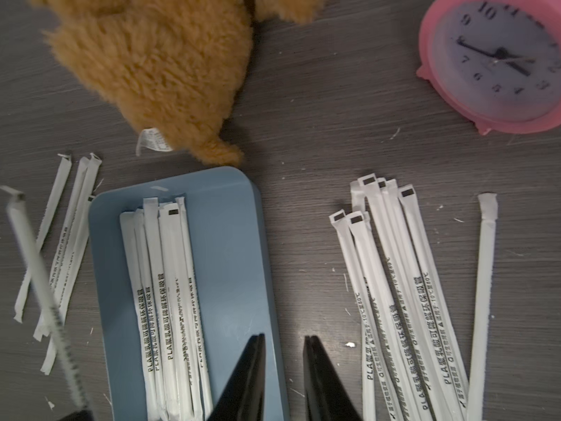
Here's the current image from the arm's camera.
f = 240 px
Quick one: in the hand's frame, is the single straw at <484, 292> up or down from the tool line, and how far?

down 5.4 cm

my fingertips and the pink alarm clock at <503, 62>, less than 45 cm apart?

yes

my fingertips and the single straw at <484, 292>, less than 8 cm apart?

no

